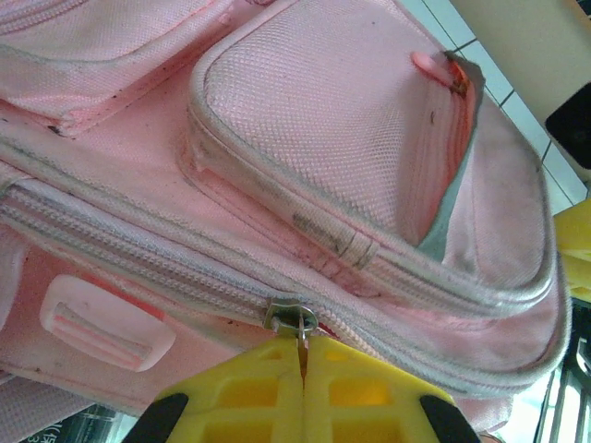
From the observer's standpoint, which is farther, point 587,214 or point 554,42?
point 554,42

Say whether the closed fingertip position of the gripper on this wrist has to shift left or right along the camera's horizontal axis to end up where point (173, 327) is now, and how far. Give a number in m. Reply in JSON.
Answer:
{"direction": "left", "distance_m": 0.039}

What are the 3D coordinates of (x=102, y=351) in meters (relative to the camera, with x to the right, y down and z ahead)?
(-0.057, 0.038, 0.109)

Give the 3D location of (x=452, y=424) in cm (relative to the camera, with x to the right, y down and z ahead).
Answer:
(2.5, 3.1, 5.7)

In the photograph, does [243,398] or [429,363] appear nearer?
[243,398]

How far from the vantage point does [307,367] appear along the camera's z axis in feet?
0.244

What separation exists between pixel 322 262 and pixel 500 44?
663 mm

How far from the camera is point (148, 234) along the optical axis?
0.304 feet

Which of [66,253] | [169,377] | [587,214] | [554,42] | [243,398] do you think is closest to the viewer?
[243,398]

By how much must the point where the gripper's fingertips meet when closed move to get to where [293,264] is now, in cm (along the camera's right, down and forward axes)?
(-0.2, -2.3, 0.7)

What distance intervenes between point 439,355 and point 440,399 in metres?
0.051

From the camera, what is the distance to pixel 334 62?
6.42 inches

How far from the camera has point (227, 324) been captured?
0.102 meters

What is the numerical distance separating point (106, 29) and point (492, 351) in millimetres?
163

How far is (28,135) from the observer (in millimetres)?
95

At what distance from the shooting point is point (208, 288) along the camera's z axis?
0.307ft

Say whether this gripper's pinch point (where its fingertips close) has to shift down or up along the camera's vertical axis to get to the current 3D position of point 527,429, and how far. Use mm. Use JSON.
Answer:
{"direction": "down", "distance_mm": 129}

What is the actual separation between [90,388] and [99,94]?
0.097m

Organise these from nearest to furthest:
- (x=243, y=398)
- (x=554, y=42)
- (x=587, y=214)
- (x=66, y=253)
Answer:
(x=243, y=398) < (x=66, y=253) < (x=587, y=214) < (x=554, y=42)

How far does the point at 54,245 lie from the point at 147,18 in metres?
0.082

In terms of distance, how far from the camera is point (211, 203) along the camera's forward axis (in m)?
0.106

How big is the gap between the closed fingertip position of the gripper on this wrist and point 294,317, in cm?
1.0

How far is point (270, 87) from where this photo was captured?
0.127 metres

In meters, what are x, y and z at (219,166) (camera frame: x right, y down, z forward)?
(-0.022, -0.017, 0.108)

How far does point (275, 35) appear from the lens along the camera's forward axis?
0.146m

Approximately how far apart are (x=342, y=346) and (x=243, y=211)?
0.048 meters
